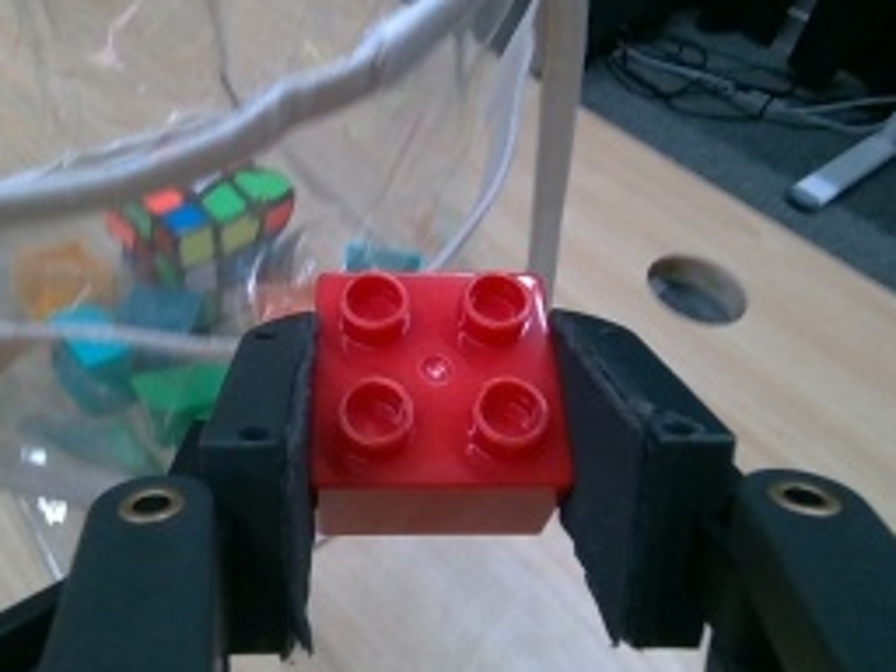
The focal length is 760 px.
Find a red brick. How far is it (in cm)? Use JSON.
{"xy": [435, 400], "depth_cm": 9.6}
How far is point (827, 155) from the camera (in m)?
1.60
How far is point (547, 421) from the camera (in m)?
0.09
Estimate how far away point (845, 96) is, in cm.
177.3
